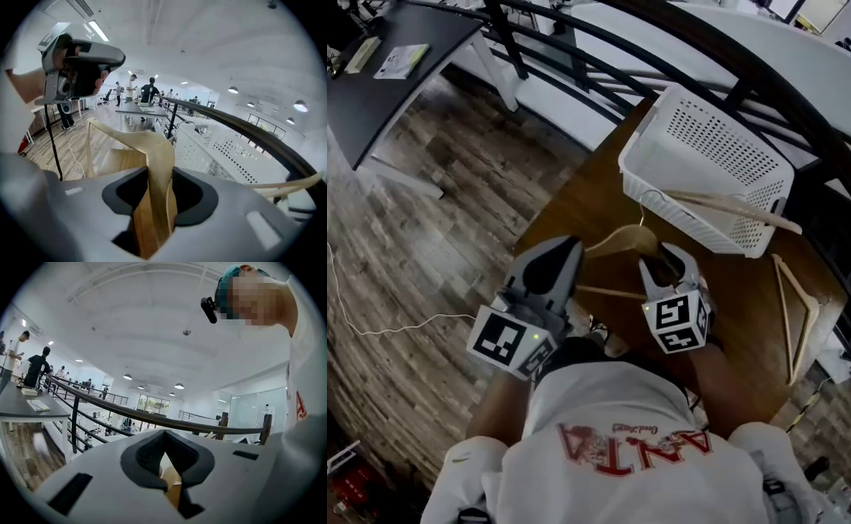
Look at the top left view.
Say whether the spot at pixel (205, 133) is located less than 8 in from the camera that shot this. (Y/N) N.
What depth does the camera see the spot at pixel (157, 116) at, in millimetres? Close to 1169 mm.
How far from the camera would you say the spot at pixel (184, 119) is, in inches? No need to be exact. Somewhere near 40 in.
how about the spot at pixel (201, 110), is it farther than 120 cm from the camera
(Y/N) N.
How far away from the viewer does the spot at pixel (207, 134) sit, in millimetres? Looks like 336 mm.
